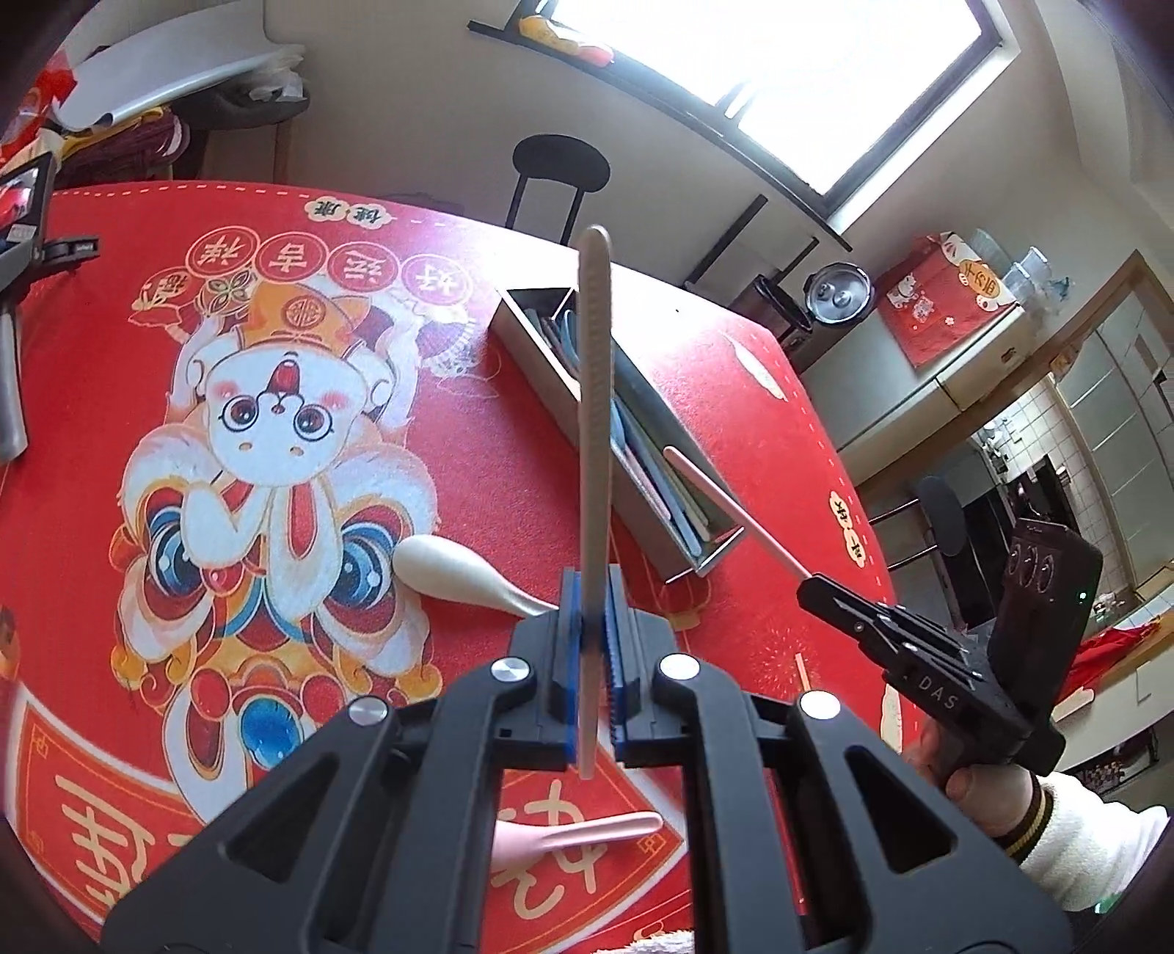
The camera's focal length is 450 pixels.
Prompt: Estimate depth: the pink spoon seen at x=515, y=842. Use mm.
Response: That's 173 mm.

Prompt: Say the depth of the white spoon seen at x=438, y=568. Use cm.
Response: It's roughly 24.1 cm from the lens.

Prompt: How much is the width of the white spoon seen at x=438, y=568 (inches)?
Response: Around 1.1 in across.

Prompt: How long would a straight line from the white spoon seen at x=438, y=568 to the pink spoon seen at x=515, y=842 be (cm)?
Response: I get 16.1 cm.

